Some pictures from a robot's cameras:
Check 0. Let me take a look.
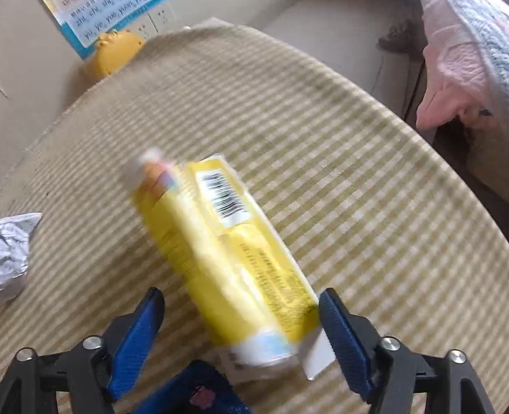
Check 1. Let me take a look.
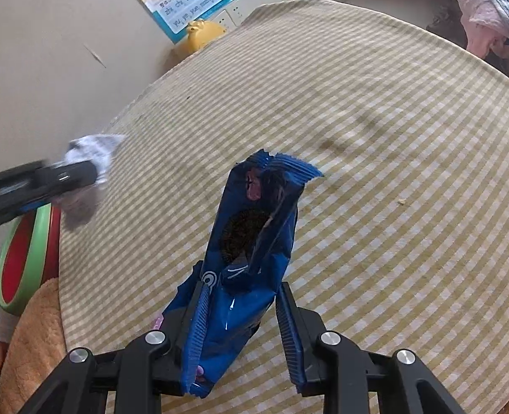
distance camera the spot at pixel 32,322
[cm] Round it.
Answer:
Around 18 cm
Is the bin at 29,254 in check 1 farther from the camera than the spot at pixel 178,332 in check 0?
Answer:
Yes
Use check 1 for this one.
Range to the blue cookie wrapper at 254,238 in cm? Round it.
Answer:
Around 11 cm
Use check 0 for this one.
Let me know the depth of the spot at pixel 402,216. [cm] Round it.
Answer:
Around 14 cm
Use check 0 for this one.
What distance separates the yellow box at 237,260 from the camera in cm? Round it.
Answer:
Around 11 cm
